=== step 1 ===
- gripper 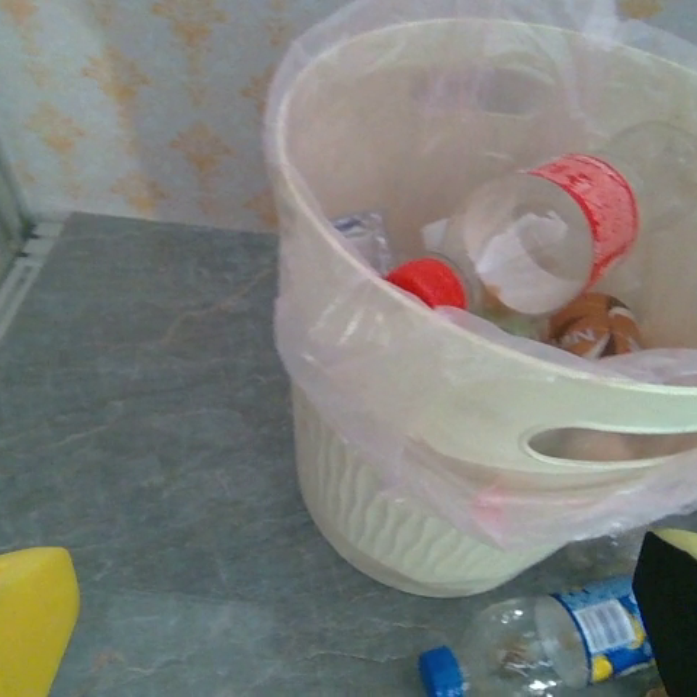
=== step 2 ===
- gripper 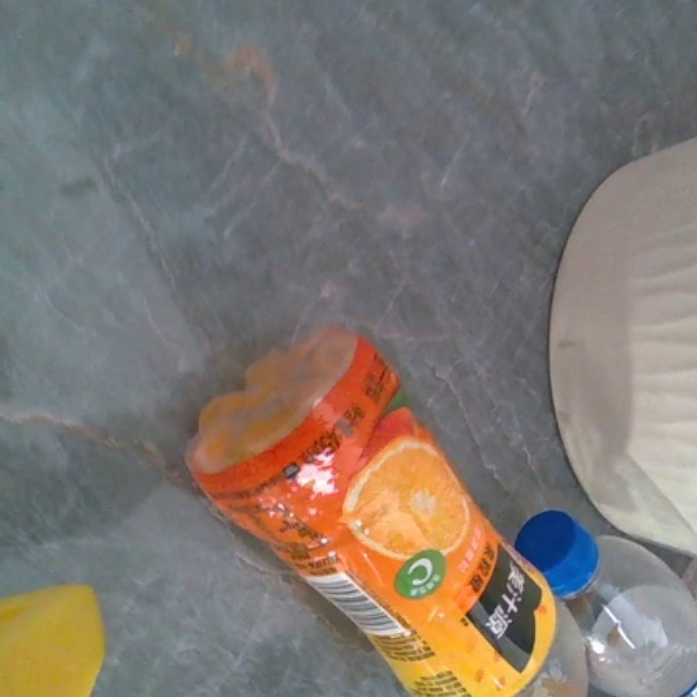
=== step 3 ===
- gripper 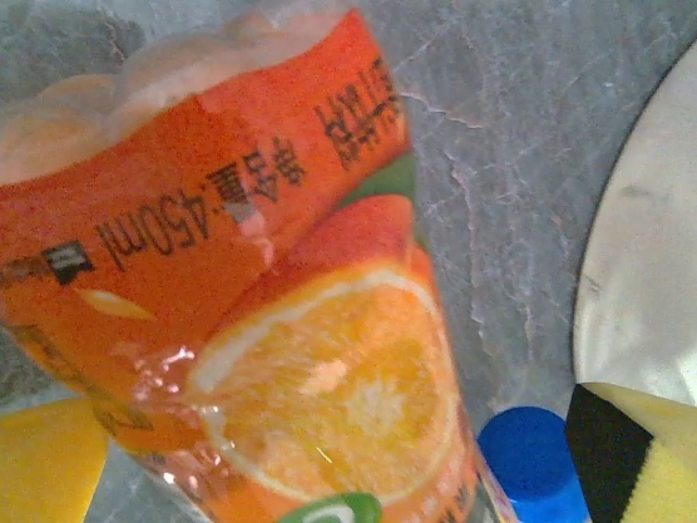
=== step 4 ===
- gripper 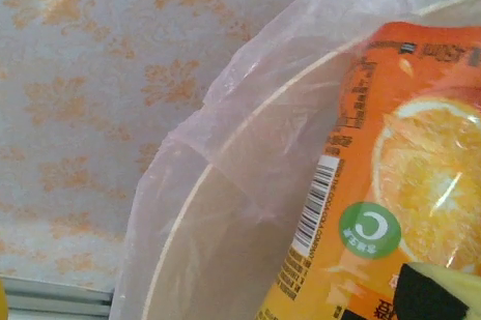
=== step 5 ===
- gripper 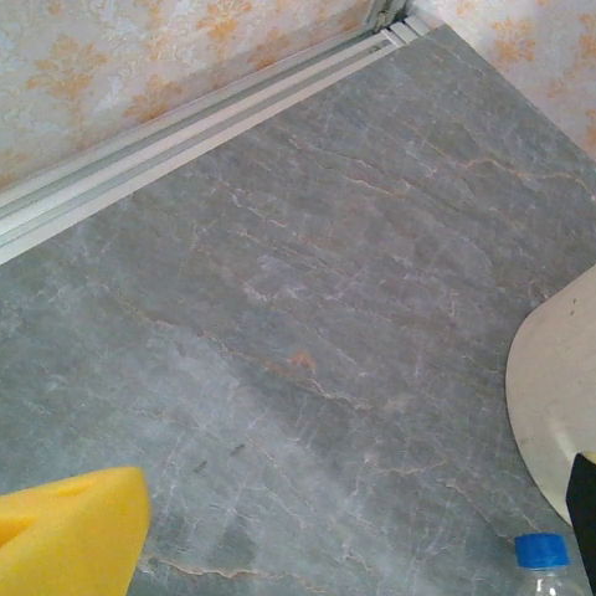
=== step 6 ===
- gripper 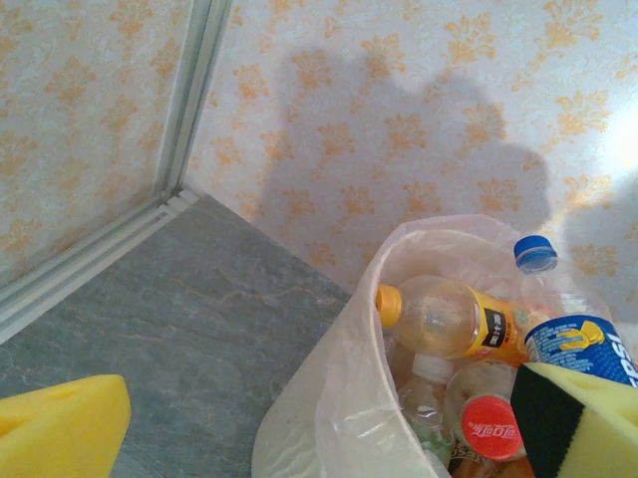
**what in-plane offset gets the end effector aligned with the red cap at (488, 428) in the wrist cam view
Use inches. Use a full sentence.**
Aligning the claw with the red cap at (488, 428) in the tool frame takes 3.5 inches to the right and 4.1 inches down.

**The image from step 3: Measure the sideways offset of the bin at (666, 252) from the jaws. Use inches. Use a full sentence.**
The left-right offset of the bin at (666, 252) with respect to the end effector is 4.1 inches to the right.

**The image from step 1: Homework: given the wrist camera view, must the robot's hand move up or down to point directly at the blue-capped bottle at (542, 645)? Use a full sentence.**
The gripper, to aim squarely at the blue-capped bottle at (542, 645), must move in the image down.

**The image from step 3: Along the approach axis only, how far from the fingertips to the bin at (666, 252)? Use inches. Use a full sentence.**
Projected onto the approach axis, the distance from the fingertips to the bin at (666, 252) comes to 2.7 inches.

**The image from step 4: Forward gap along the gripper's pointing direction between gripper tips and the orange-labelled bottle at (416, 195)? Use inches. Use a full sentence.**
For the fingertips to be even with the orange-labelled bottle at (416, 195), the arm must advance 1.4 inches.

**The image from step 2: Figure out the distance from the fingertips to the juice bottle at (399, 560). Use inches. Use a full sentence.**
The gap from the gripper tips to the juice bottle at (399, 560) is around 3.2 inches.

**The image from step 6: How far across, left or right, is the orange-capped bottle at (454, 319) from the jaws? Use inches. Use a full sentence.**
Compared with the fingertips, the orange-capped bottle at (454, 319) sits off to the side by 4.0 inches to the right.

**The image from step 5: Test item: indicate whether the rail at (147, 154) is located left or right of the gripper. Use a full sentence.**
Compared with the jaws, the rail at (147, 154) is off to the left.

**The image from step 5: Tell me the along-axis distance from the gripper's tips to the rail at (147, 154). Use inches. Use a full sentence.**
Counting only the direction the gripper points, the rail at (147, 154) is ahead of the jaw tips by 12.4 inches.

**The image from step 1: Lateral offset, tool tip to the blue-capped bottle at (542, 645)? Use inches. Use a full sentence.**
The left/right displacement of the blue-capped bottle at (542, 645) relative to the tool tip is 4.7 inches to the right.

